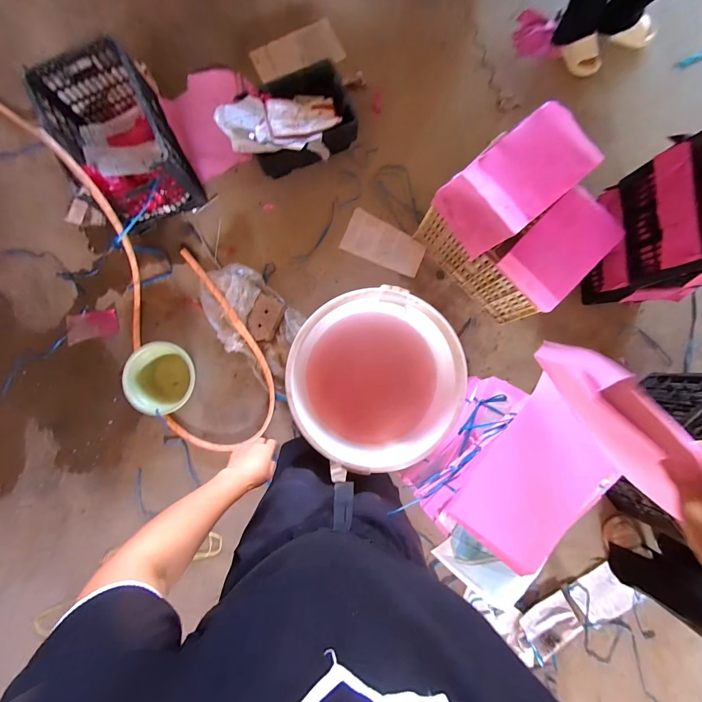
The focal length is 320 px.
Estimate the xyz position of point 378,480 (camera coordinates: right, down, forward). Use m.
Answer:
(0.091, 0.433, 1.069)

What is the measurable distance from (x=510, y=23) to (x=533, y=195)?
3.619 feet

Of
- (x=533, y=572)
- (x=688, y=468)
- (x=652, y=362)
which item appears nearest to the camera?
(x=688, y=468)

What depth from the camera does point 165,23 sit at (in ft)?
4.599

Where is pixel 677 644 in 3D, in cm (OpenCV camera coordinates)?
(125.9, 113.2, 123.5)

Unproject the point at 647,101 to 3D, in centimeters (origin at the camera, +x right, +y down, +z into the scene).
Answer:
(130.2, -109.5, 140.8)

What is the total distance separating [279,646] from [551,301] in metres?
1.094

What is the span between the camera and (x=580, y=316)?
1334mm

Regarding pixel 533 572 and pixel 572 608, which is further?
pixel 572 608

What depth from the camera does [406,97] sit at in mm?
1507

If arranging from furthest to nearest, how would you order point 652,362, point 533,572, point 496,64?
point 496,64, point 652,362, point 533,572

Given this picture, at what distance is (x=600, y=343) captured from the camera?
133.1 centimetres

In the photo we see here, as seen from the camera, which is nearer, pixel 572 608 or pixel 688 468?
pixel 688 468

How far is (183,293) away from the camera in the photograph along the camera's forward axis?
135.9 centimetres

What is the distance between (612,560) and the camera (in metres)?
1.290

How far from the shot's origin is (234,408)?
52.08 inches

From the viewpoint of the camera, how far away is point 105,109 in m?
1.306

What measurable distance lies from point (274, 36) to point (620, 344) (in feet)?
6.437

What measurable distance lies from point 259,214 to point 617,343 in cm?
157.7

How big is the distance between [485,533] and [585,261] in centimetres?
86.5

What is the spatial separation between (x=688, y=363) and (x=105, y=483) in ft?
8.153

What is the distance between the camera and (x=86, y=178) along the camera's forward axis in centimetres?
108.4

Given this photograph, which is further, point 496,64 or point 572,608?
point 496,64
